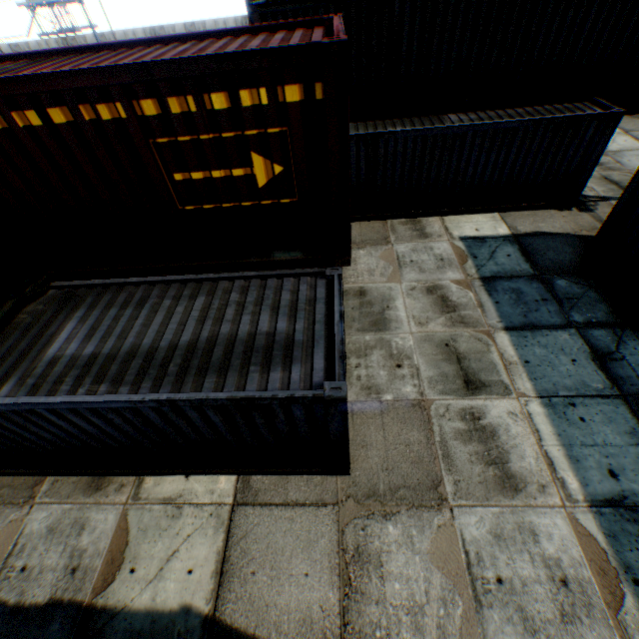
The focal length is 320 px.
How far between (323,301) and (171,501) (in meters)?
4.83

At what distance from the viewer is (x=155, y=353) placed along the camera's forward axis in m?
4.78

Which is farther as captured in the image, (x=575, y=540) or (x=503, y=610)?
(x=575, y=540)

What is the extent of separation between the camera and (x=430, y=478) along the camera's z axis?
5.95 meters

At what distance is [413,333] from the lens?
8.27 m

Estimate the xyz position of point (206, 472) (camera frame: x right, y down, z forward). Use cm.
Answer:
(-226, 305, 636)

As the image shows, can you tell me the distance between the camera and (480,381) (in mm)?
7191

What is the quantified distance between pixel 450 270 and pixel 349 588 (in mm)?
8263

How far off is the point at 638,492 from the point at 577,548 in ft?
5.28

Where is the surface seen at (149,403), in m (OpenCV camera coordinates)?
(-2.24, 1.11, 4.21)

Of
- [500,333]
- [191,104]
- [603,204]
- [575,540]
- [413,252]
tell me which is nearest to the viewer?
[191,104]

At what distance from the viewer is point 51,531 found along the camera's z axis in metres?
5.91

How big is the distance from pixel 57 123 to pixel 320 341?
175 inches

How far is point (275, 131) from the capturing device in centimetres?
409

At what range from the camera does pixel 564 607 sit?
466cm

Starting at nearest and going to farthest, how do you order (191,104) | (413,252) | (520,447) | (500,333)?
1. (191,104)
2. (520,447)
3. (500,333)
4. (413,252)

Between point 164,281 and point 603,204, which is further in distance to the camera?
point 603,204

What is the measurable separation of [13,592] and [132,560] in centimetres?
195

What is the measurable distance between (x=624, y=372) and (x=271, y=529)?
8.10 meters

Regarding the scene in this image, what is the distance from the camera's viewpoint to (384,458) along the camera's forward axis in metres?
6.26

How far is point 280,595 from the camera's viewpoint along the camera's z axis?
198 inches

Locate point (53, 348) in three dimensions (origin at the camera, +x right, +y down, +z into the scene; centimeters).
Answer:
(-419, 46, 503)
